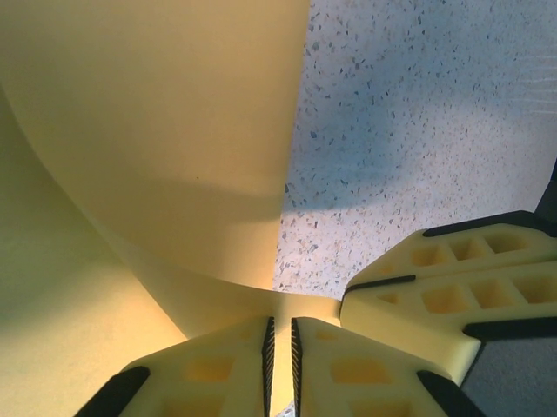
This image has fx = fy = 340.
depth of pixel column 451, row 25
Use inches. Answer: Maybe 8.0 inches.
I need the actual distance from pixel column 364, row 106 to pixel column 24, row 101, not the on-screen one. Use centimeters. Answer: Straight line: 13.6 centimeters.
